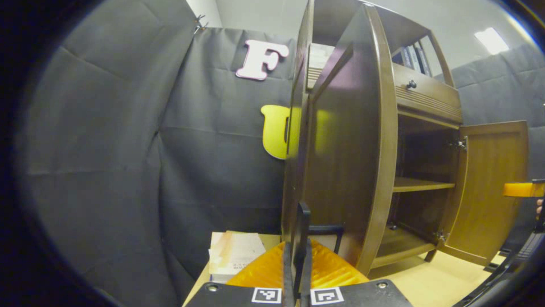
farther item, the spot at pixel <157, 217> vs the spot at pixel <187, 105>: spot at pixel <187, 105>
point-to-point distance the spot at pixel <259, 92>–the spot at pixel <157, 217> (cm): 91
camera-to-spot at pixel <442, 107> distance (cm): 39
